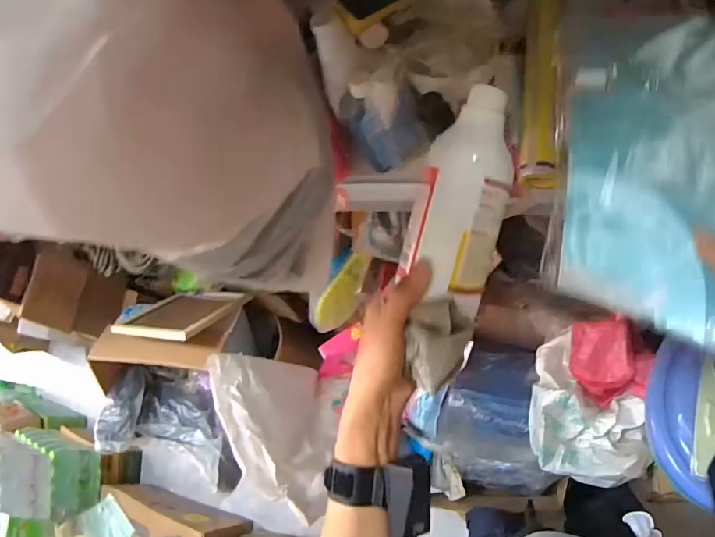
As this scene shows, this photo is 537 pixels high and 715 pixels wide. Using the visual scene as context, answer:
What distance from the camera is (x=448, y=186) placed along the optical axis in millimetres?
345

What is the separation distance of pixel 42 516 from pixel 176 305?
1046 mm

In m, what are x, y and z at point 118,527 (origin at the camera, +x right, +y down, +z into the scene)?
(-0.901, 0.892, 1.387)

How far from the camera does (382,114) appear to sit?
48.3 centimetres

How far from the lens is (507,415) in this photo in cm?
89.2

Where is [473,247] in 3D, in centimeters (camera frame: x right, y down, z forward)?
(8.6, -1.6, 34.9)

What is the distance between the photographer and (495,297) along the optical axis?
86.1 cm

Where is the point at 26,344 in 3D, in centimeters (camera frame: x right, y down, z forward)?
(-171.7, 34.3, 200.1)

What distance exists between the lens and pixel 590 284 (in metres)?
0.35

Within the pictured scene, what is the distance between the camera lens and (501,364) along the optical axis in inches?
38.53

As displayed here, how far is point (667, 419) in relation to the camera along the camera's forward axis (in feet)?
1.78

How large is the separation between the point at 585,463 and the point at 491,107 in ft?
2.19

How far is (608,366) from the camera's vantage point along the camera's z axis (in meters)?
0.67

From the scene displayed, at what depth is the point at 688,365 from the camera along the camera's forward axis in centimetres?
54.6

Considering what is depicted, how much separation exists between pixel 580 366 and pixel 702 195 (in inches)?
19.66
